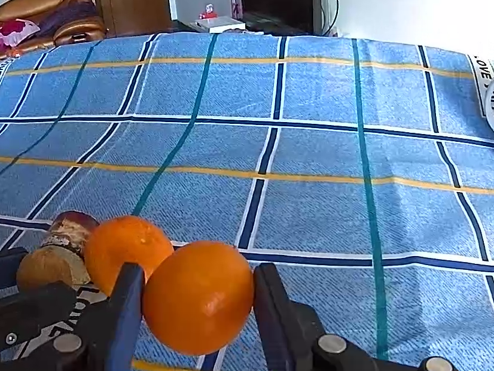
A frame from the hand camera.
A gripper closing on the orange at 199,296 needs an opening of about 3.8 centimetres.
